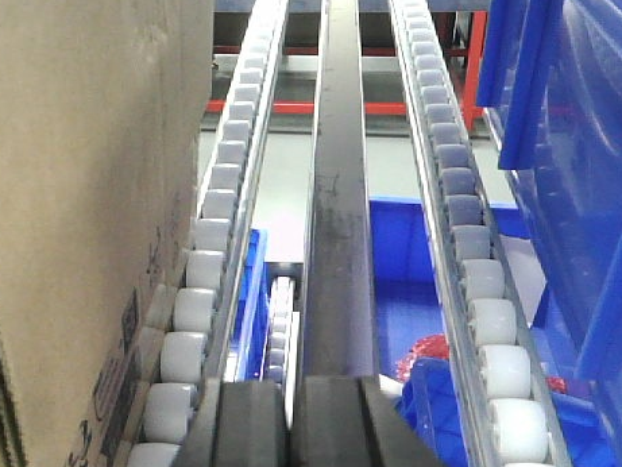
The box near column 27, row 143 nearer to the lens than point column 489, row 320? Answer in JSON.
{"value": true}

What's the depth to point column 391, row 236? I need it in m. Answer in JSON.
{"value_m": 1.109}

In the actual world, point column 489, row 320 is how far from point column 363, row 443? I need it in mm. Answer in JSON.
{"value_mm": 293}

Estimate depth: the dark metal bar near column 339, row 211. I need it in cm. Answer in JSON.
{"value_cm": 44.3}

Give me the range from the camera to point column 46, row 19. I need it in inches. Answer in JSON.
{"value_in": 5.6}

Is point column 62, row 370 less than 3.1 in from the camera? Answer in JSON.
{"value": false}

